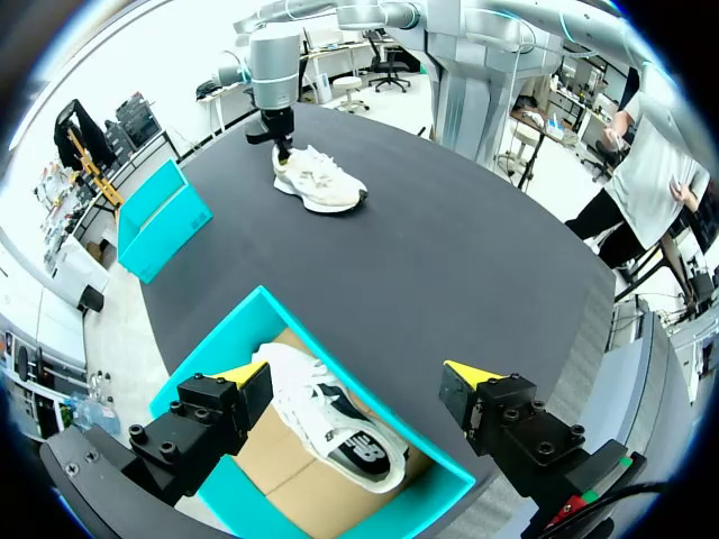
Checking: how far is point (301, 364) from my camera right now? Use mm. Answer: About 307 millimeters.
Tell me the distance from the camera to point (475, 264). Use mm. Answer: About 445 millimeters.
What's the z-distance of point (443, 203) from the camera? Use mm. Answer: About 528 millimeters.
